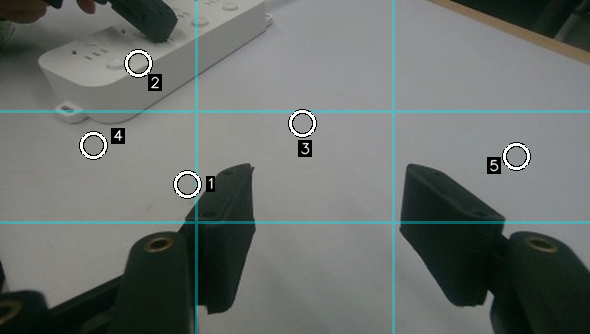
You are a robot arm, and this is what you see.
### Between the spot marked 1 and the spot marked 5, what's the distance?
23.3 centimetres.

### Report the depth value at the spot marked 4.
19.9 centimetres.

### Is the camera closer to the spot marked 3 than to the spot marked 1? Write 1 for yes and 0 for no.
0

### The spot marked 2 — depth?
21.3 centimetres.

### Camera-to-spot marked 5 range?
22.1 centimetres.

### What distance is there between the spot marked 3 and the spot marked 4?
14.3 centimetres.

